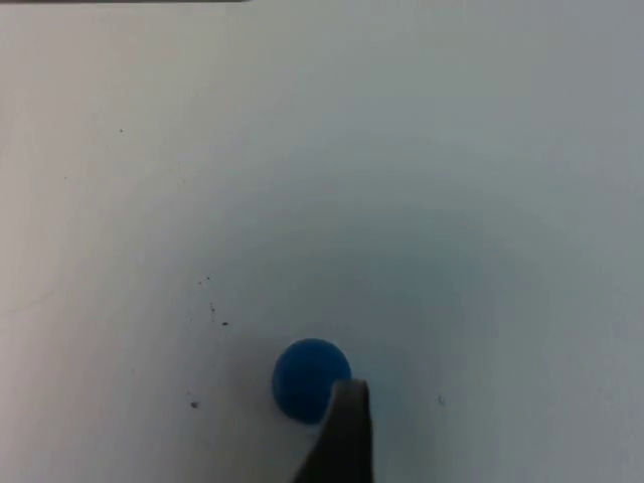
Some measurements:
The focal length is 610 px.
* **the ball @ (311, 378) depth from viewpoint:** 12.5 inches
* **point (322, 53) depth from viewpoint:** 17.9 inches
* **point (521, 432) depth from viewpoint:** 13.4 inches
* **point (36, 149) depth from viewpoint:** 16.7 inches
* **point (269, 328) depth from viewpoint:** 14.4 inches
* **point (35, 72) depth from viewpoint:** 17.7 inches
